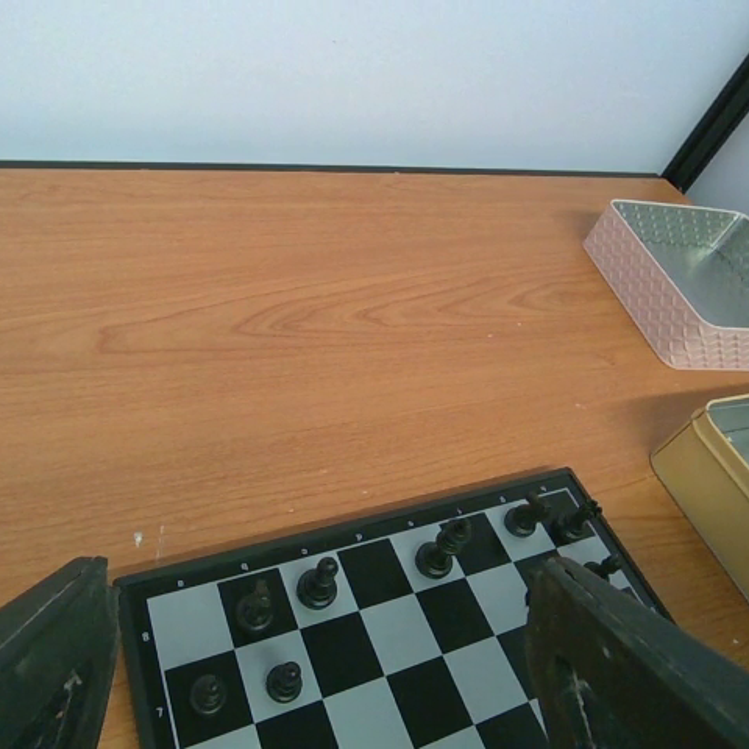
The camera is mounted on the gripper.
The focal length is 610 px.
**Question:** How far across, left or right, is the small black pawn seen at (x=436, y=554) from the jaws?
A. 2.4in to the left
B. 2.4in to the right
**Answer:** B

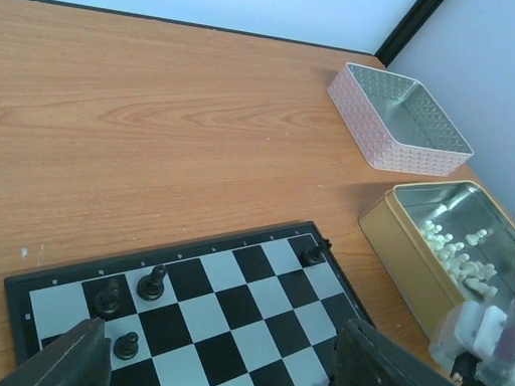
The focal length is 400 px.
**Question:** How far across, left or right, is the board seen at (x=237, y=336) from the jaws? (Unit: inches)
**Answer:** 0.5in to the right.

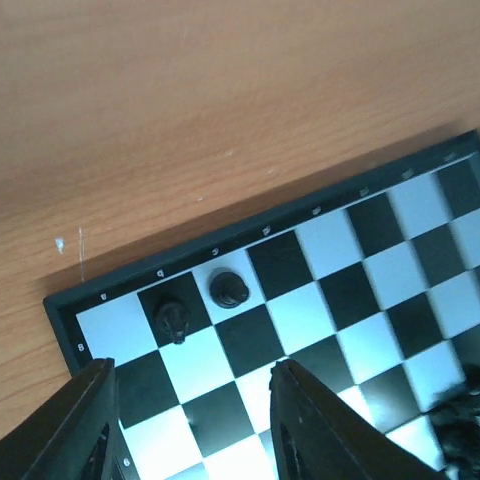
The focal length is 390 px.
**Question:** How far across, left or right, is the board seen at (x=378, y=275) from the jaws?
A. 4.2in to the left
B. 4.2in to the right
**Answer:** B

